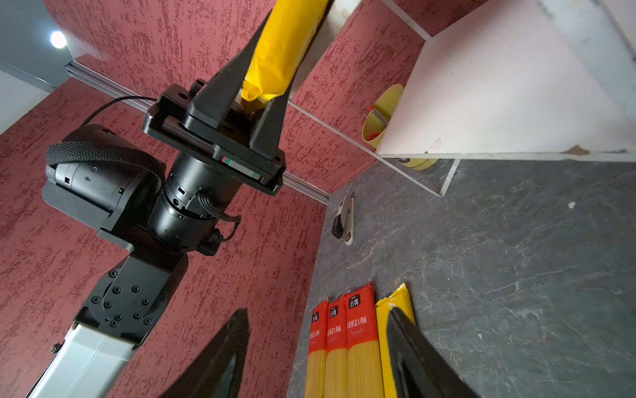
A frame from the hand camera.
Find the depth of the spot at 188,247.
21.1 centimeters

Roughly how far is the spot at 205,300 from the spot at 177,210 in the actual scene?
59.7 centimeters

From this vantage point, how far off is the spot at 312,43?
14.3 centimeters

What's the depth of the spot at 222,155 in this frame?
15.9 centimeters

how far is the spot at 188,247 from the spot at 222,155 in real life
10.4 centimeters

